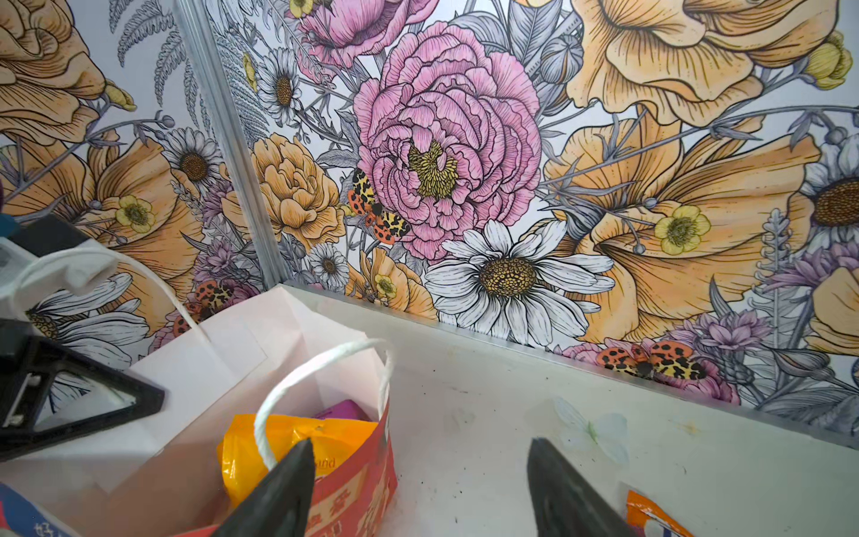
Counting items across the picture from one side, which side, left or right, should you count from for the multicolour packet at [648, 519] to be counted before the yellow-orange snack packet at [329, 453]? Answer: right
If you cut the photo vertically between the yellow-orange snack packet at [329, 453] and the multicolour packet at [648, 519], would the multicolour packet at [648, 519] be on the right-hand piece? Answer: yes
